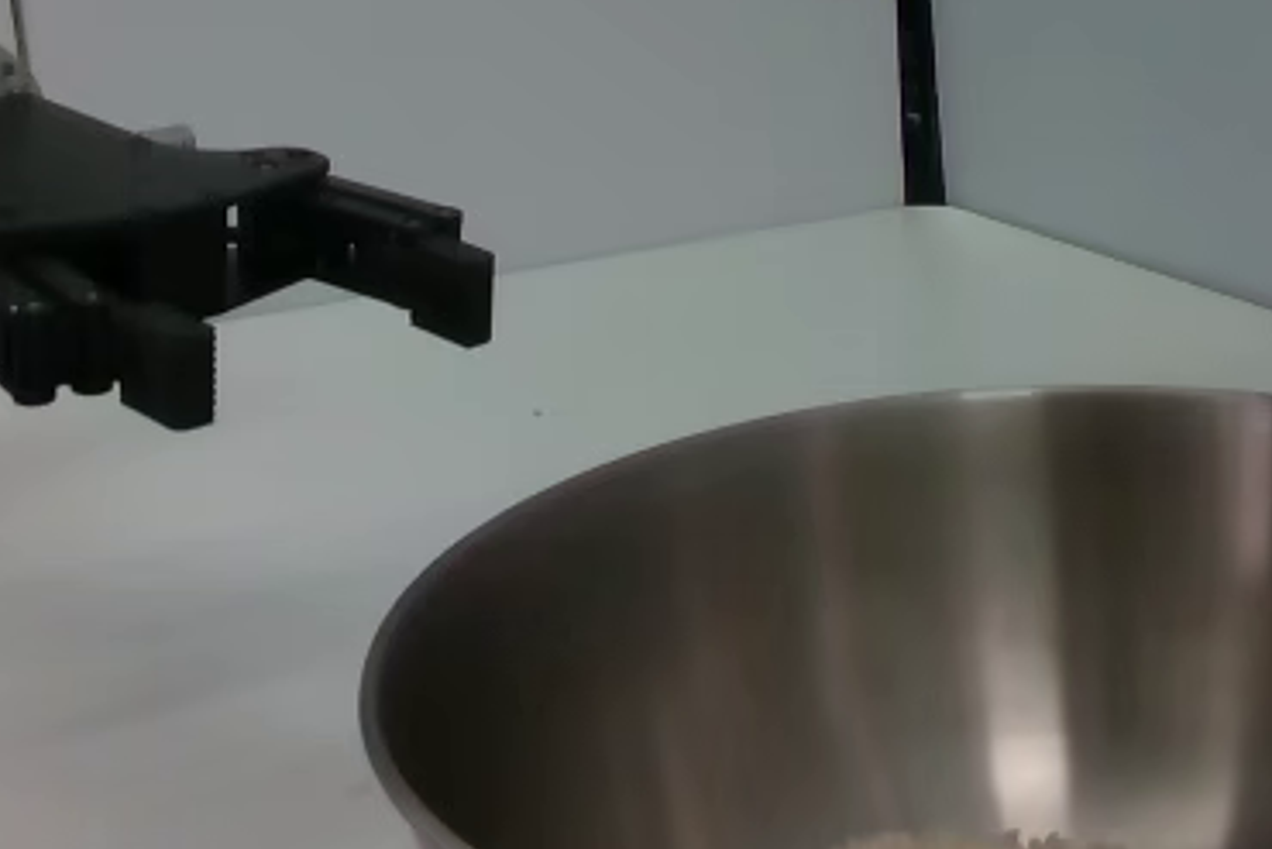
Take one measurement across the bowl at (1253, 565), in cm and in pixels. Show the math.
Physical size ≈ 8.5 cm
Edges: (1081, 390), (1081, 836)
Size in pixels = 836 - 390 = 446 px
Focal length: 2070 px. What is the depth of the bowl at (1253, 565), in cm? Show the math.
Distance from the camera = focal length × physical size / size in pixels = 2070 × 8.5 / 446 = 39.5 cm
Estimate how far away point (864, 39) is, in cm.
99.2
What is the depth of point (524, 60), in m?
0.923
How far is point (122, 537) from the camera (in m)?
0.643
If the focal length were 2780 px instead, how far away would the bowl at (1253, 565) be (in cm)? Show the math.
Distance from the camera = focal length × physical size / size in pixels = 2780 × 8.5 / 446 = 53.0 cm
